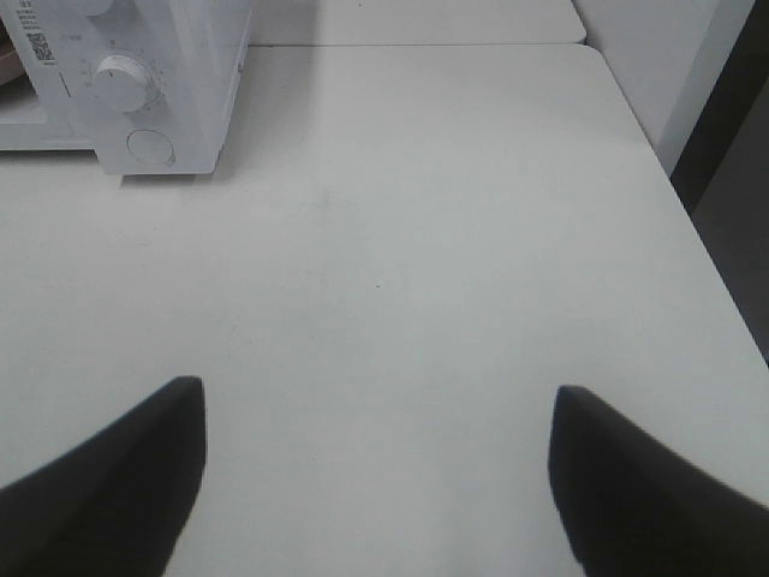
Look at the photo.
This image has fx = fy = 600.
the 3d offset from hand to the microwave @ (x=144, y=72) in hand frame -> 163 millimetres left / 47 millimetres up / 351 millimetres forward.
